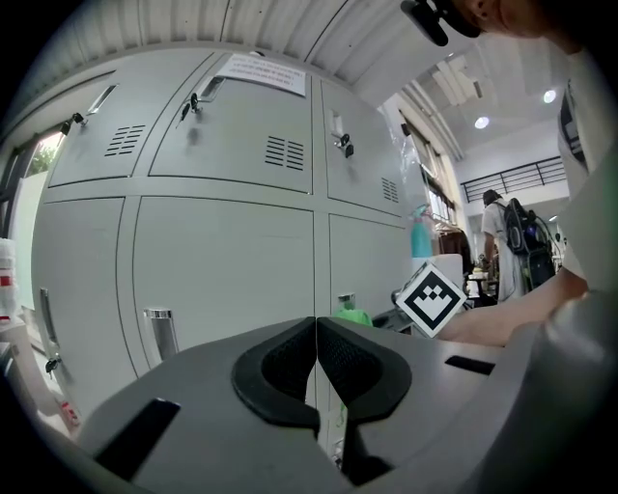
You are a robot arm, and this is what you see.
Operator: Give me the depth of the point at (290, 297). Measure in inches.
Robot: Roughly 8.3 in.
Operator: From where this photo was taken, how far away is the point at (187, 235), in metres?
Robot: 0.154 m.
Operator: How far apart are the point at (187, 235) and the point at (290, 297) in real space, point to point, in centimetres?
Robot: They're about 16.6 cm apart.
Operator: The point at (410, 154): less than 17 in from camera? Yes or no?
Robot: no
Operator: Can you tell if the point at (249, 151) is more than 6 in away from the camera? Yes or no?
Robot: yes
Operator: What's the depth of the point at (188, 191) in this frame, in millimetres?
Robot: I'd say 157 mm.
